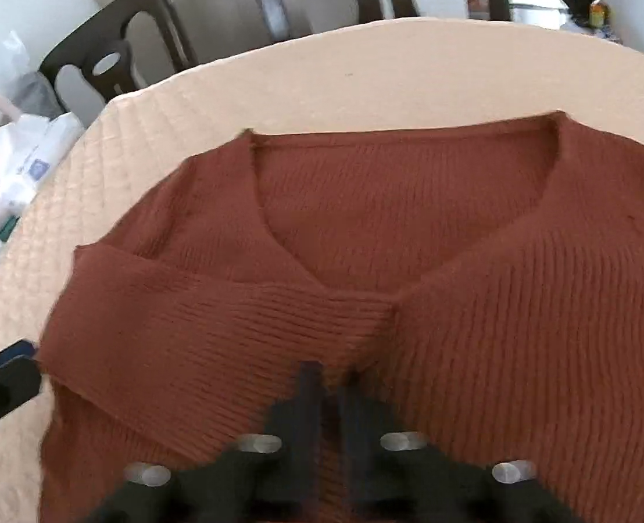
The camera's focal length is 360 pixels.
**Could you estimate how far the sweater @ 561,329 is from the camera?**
approx. 101 millimetres

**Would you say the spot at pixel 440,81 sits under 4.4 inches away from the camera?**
no

